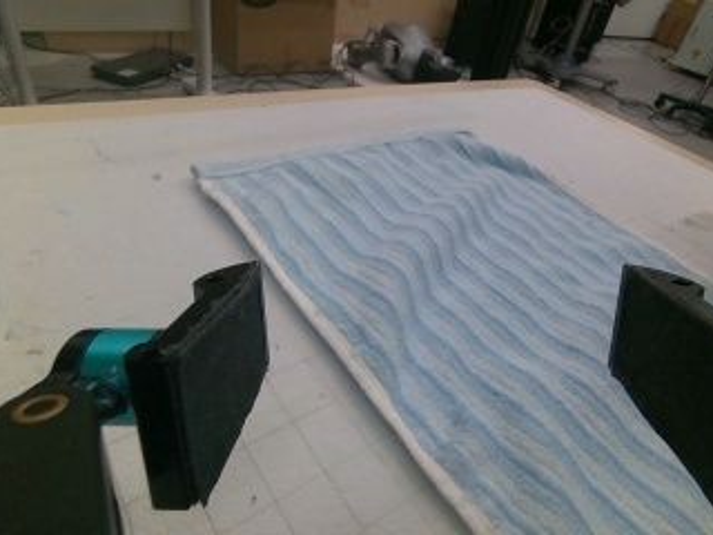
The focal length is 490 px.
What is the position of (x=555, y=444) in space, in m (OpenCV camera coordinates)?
(0.083, 0.073, 0.194)

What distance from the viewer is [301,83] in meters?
2.345

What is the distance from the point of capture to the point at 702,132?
2.902m

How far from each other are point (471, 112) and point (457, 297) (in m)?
0.311

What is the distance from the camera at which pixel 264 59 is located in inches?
91.31

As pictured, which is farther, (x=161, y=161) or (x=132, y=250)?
(x=161, y=161)

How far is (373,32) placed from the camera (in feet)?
8.554

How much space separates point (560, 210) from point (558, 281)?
0.320 feet

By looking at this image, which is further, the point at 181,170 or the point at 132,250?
the point at 181,170

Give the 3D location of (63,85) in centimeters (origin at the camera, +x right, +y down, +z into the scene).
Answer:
(-111.2, -69.3, 191.9)

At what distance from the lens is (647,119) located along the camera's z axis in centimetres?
292.5

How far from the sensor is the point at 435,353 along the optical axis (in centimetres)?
22.5

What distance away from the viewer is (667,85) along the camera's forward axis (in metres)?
3.439

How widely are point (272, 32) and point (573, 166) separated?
215.9 centimetres

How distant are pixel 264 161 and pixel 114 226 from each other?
0.116m

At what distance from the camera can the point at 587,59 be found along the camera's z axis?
3407 mm

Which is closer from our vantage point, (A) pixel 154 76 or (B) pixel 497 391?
(B) pixel 497 391

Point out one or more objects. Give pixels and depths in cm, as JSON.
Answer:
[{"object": "blue striped towel", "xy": [455, 277], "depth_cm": 27.5}]
